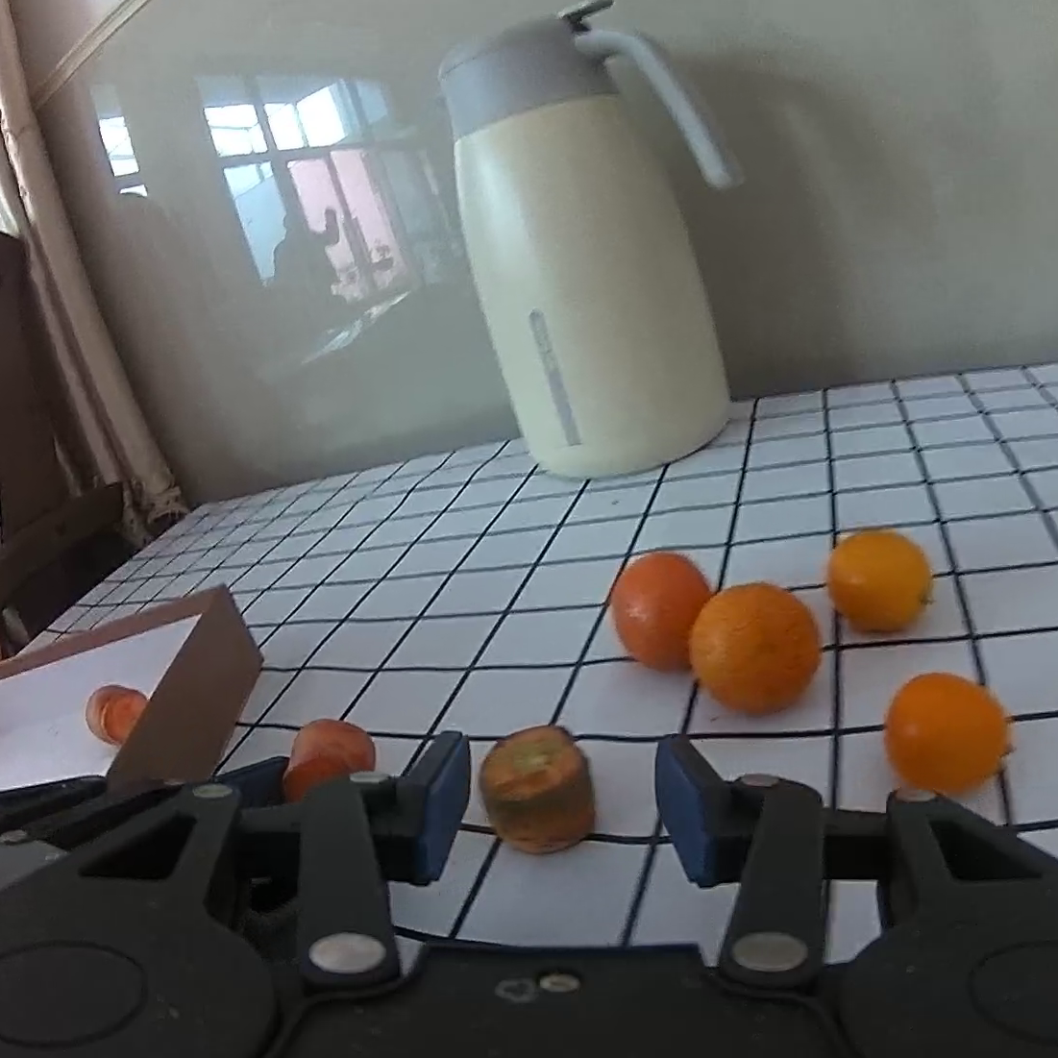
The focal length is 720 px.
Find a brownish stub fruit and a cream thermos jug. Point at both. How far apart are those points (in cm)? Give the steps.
Brownish stub fruit: pixel (532, 778), depth ≈ 18.8 cm
Cream thermos jug: pixel (591, 293), depth ≈ 36.5 cm
Difference in the image plane ≈ 20.7 cm
Depth difference = 36.5 − 18.8 = 17.7 cm
Straight-line distance = √(difference in the image plane² + depth difference²) = √(20.7² + 17.7²) = 27.2 cm
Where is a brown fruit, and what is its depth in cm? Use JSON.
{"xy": [116, 709], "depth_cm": 29.1}
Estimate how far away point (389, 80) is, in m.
0.45
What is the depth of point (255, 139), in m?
0.51
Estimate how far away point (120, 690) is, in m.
0.30
